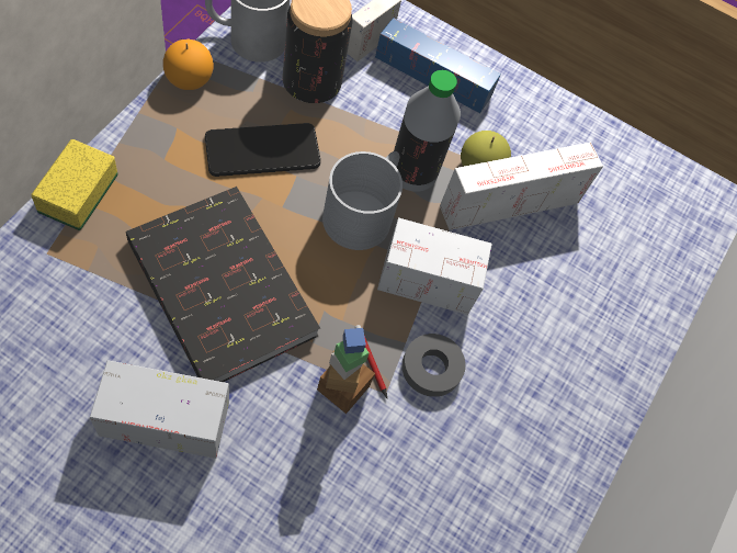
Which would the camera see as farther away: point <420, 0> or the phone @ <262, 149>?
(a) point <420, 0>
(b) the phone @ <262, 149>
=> a
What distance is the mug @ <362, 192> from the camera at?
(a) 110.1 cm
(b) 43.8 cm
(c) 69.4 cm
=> a
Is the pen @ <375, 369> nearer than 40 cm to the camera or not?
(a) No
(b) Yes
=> a
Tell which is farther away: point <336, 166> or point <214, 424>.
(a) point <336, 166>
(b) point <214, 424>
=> a
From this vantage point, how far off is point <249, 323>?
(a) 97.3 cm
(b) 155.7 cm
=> a
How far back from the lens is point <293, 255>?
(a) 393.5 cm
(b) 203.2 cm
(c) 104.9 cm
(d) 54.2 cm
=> c
